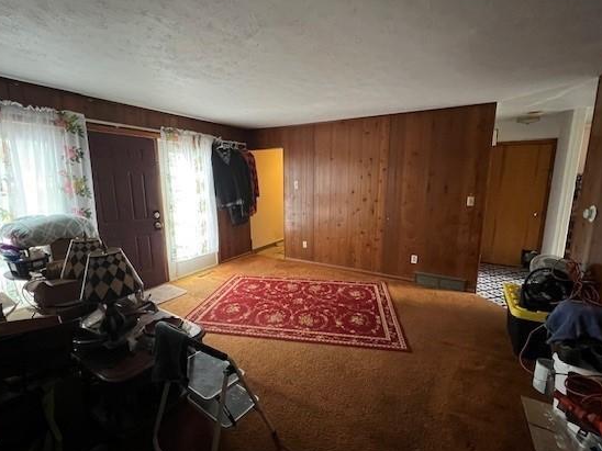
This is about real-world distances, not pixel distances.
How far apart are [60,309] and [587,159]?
422 centimetres

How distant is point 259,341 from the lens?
2.44 metres

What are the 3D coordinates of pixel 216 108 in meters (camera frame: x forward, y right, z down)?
(3.34, -1.00, -1.39)

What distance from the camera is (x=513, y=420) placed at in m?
1.64

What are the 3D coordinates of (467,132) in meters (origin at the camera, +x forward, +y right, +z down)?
(3.27, 1.93, -1.08)

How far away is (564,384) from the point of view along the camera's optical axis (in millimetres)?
1612

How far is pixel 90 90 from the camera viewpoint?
8.62ft

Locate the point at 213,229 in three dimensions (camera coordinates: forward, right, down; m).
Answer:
(4.37, -1.36, 0.07)

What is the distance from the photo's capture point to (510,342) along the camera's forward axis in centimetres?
240

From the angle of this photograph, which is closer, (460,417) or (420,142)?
(460,417)

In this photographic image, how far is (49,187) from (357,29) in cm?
288

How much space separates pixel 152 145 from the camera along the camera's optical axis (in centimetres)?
343

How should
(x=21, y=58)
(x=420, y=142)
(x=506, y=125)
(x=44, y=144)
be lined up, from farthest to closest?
1. (x=506, y=125)
2. (x=420, y=142)
3. (x=44, y=144)
4. (x=21, y=58)

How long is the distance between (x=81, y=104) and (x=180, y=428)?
3.01 meters

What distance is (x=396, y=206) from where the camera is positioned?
12.5 feet

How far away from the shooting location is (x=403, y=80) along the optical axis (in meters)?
2.37

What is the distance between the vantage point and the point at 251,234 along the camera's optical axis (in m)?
5.31

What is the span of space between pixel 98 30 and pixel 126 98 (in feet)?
5.20

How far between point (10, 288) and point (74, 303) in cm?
94

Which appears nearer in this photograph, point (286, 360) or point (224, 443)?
point (224, 443)

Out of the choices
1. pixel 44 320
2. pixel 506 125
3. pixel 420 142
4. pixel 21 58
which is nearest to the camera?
pixel 44 320

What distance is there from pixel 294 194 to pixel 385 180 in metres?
1.47

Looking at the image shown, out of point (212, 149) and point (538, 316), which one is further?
point (212, 149)
